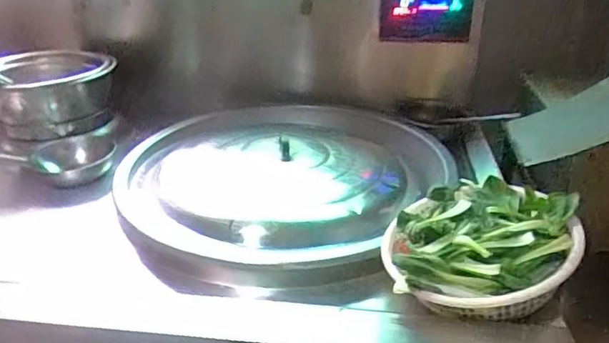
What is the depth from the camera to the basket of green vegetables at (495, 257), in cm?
89.2
